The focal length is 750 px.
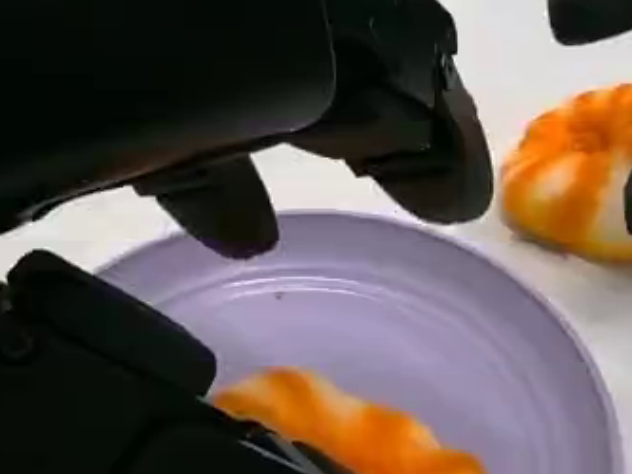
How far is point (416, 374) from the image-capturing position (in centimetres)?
26.1

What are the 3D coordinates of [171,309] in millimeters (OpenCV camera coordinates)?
(-56, 29, 293)

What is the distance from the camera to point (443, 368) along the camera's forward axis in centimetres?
26.1

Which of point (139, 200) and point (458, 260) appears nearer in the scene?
point (458, 260)

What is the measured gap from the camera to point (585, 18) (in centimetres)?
21.8

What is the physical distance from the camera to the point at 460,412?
0.247m

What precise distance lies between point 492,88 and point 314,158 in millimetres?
112

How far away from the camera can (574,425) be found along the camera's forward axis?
0.227m

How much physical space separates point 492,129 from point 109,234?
19.5 centimetres

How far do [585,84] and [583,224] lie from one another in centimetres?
14.5

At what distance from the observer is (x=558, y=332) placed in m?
0.245

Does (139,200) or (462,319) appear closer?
(462,319)

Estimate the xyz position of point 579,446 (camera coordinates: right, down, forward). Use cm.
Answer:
(8.1, 6.4, 22.1)

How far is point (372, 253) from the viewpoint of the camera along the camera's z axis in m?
0.292

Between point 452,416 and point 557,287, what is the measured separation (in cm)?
8.1

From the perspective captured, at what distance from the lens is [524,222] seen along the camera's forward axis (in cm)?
31.3

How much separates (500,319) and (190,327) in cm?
11.6

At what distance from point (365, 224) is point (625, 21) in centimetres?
11.7

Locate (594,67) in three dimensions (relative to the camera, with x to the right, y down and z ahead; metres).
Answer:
(0.157, -0.096, 0.424)

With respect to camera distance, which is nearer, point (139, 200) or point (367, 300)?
point (367, 300)

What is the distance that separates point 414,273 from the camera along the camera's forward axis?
28.5 centimetres
